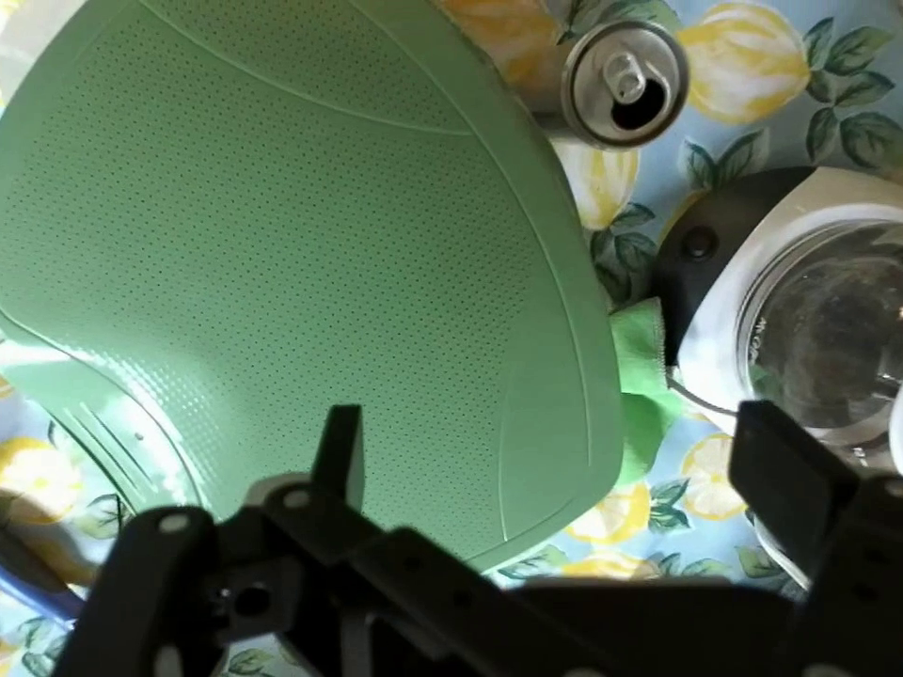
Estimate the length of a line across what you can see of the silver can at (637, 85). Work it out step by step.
Physical size ~ 5.8 cm
Endpoints: (561, 85), (688, 85)
Apparent size = 688 - 561 = 127 px
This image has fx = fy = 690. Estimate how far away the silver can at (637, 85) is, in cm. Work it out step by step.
Distance from the camera = focal length * physical size / apparent size = 690 * 5.8 / 127 = 31.5 cm
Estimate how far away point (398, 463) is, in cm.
26.6
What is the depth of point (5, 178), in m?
0.23
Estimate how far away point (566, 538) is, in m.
0.55
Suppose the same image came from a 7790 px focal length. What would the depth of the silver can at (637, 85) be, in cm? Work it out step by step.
Distance from the camera = focal length * physical size / apparent size = 7790 * 5.8 / 127 = 355.8 cm
